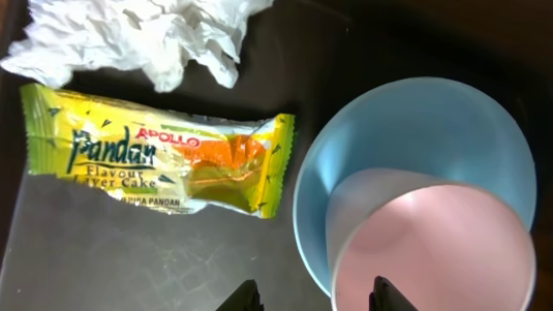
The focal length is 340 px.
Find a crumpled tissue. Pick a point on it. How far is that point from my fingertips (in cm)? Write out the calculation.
Where the fingertips would meet: at (308, 307), depth ≈ 9.5 cm
Crumpled tissue: at (137, 36), depth ≈ 14.8 cm
Forward = object depth - fingertip depth = 14.8 - 9.5 = 5.3 cm
Right of the fingertips ≈ -7.6 cm
Down from the fingertips ≈ -10.1 cm
Distance = √(forward² + right² + down²) = √(5.3² + (-7.6)² + (-10.1)²) = 13.7 cm
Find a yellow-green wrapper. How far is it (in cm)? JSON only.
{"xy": [158, 159], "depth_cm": 17.8}
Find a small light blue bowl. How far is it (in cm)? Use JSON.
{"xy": [416, 135], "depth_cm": 17.3}
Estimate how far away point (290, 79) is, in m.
0.191
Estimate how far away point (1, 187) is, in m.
0.183
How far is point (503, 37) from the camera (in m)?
0.201
